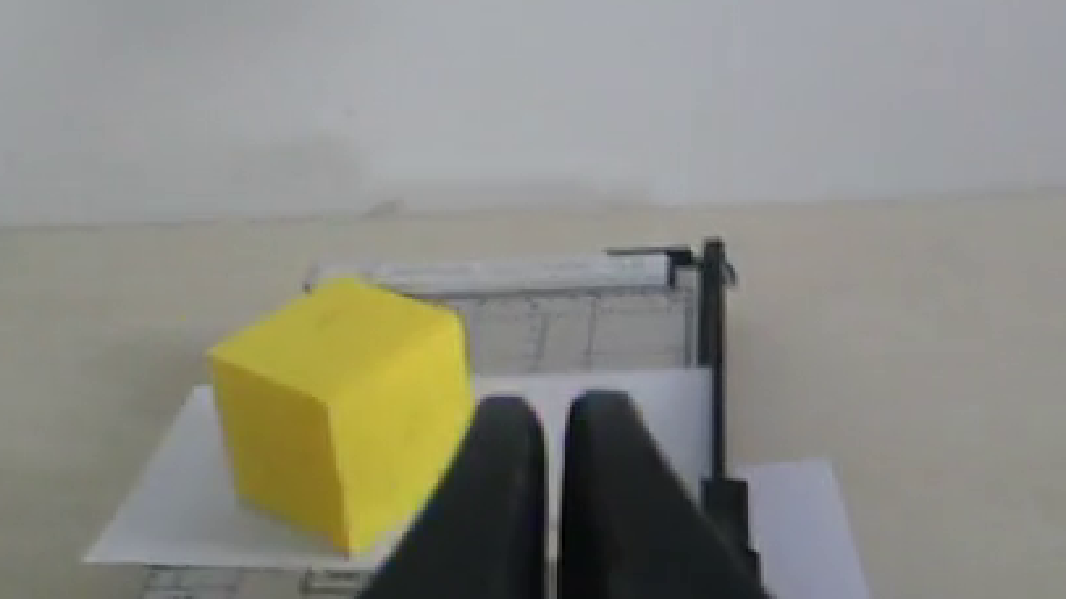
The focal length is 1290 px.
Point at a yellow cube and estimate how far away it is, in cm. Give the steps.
Pixel: (345, 403)
Edges: (278, 516), (388, 289)
Size in the image = sqrt((388 - 278)^2 + (516 - 289)^2) = 252 px
Physical size: about 8.4 cm
Distance from the camera = focal length * physical size / size in the image = 1290 * 8.4 / 252 = 43.0 cm
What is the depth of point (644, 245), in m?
0.690
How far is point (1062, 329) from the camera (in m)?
0.573
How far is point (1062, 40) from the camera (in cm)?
66.1
